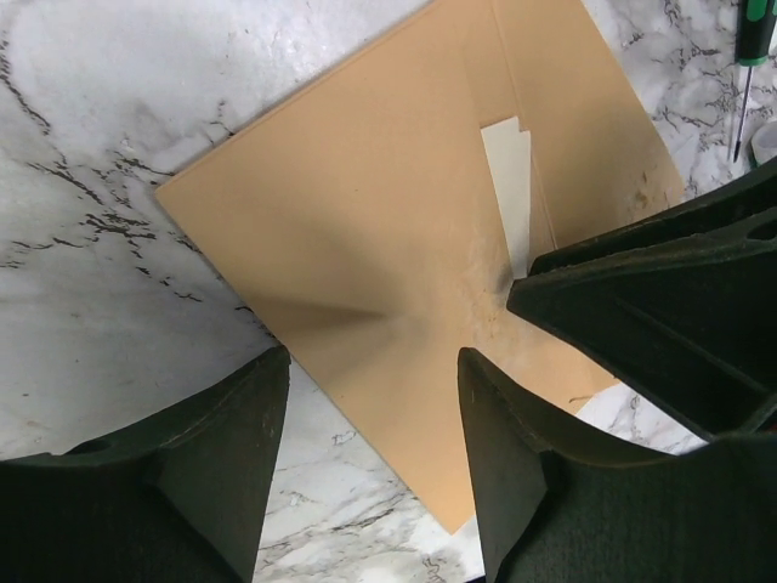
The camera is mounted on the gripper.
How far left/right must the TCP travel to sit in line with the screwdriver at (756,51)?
0.165 m right
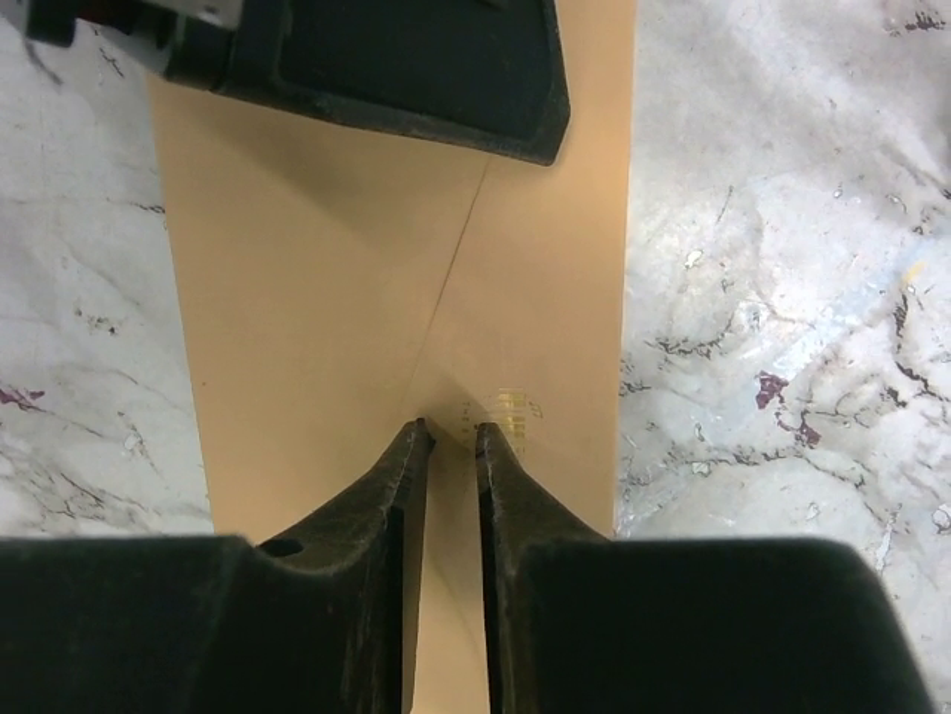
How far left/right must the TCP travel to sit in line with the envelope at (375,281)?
0.020 m left
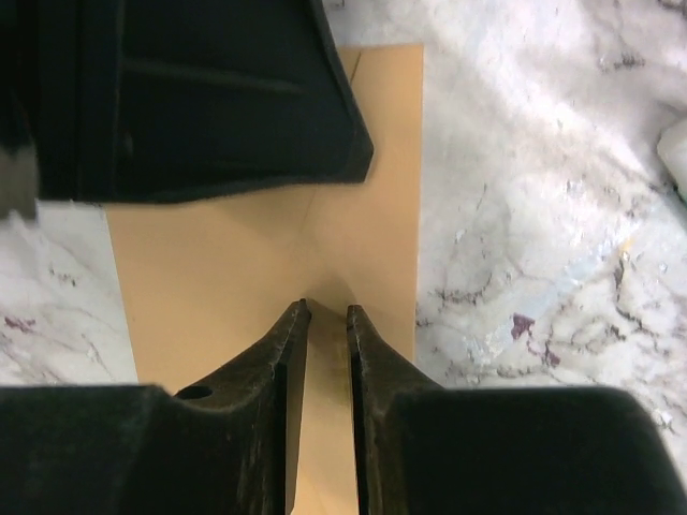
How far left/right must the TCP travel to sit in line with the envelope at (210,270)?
0.043 m left
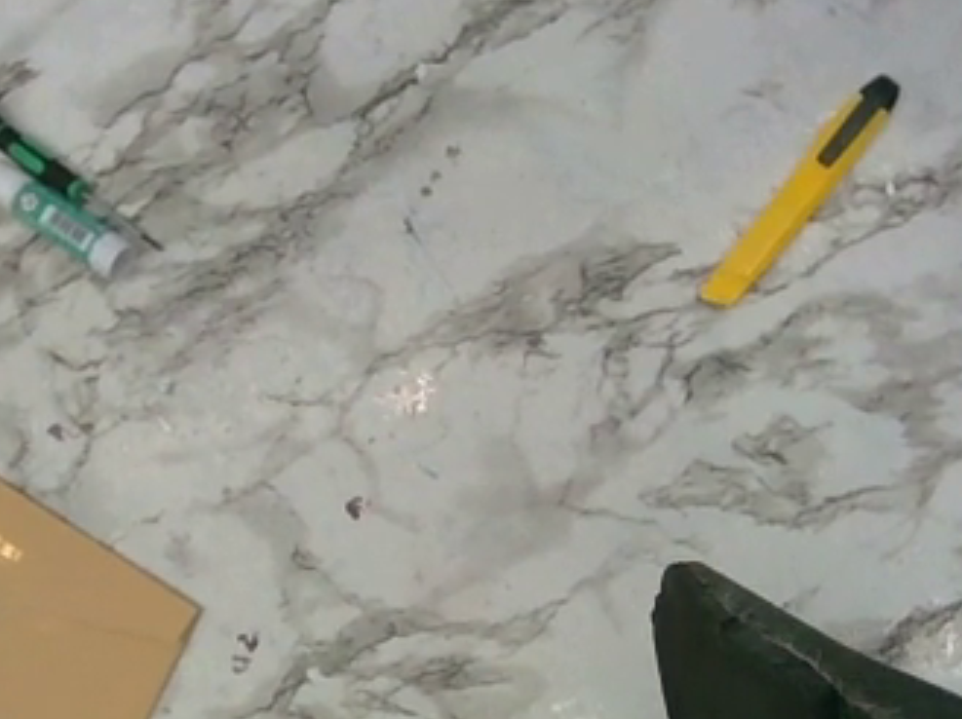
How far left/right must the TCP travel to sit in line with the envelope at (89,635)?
0.120 m left
